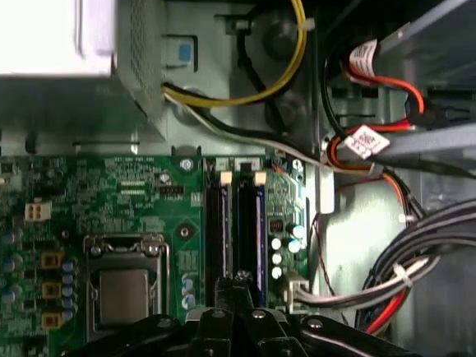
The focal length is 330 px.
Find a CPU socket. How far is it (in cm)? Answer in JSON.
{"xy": [127, 266], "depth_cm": 20.2}
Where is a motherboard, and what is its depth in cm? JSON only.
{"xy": [73, 248], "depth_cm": 20.5}
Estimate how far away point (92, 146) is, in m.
0.21
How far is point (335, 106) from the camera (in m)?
0.23
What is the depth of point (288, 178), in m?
0.22
